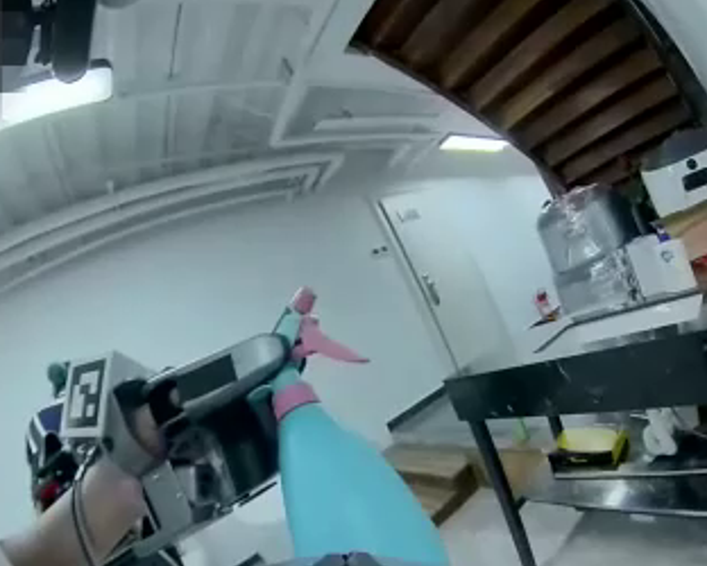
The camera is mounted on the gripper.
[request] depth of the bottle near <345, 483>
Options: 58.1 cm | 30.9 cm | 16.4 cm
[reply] 16.4 cm
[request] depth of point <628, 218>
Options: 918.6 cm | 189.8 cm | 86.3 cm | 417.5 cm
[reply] 189.8 cm
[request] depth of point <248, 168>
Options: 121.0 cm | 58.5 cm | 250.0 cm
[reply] 250.0 cm
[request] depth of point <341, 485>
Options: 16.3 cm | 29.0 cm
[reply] 16.3 cm
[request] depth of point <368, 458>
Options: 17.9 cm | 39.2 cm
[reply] 17.9 cm
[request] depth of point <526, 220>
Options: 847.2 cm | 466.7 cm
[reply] 466.7 cm
